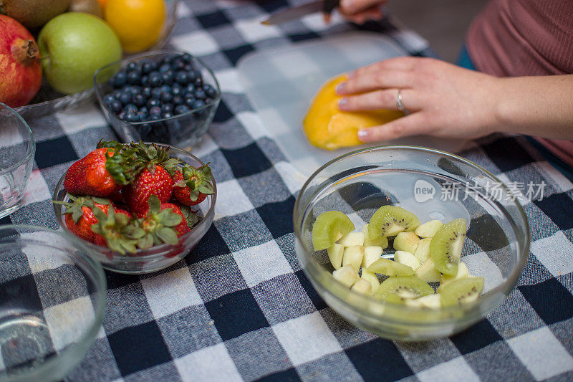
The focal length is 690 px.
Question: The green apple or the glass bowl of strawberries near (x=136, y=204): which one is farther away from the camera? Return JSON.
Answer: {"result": "green apple"}

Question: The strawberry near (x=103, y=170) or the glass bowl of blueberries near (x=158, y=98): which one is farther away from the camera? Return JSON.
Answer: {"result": "glass bowl of blueberries"}

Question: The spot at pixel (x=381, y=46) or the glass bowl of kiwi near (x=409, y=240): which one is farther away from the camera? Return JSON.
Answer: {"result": "spot at pixel (x=381, y=46)"}

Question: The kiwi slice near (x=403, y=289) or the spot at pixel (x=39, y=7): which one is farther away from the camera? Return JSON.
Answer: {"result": "spot at pixel (x=39, y=7)"}

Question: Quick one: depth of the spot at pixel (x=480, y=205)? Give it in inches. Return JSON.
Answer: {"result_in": 23.9}

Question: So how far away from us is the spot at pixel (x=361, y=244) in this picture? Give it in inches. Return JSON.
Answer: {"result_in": 22.8}

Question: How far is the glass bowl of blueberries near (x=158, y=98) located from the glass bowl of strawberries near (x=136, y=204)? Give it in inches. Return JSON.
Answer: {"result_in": 6.3}

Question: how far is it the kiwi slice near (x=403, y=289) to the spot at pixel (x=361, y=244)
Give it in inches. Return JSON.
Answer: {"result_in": 2.4}

